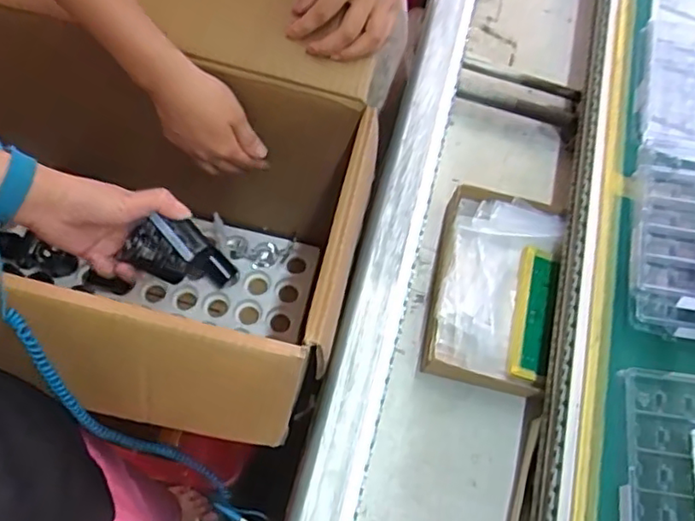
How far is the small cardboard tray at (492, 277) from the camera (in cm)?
67.2
